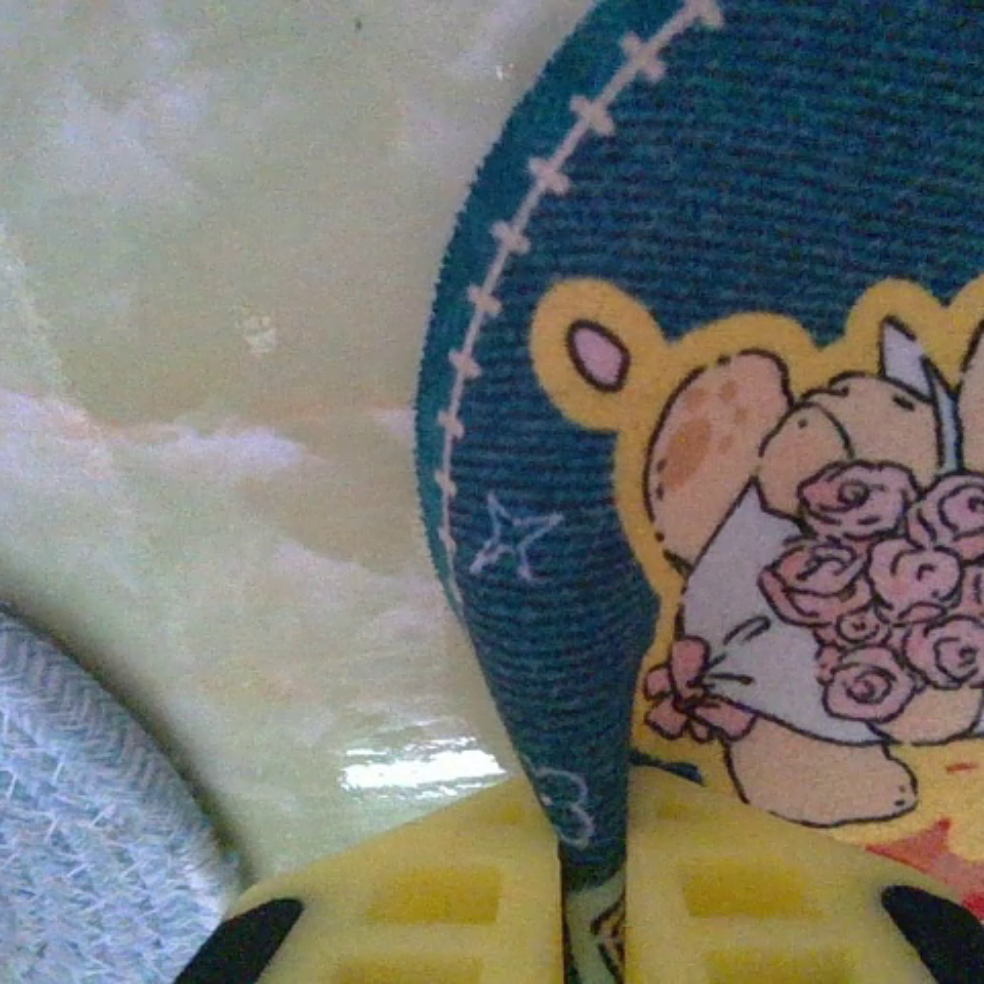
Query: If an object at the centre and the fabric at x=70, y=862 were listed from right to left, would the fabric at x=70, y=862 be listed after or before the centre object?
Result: after
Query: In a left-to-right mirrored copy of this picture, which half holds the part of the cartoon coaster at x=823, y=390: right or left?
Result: left
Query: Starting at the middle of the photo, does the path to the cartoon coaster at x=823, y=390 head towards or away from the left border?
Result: away from
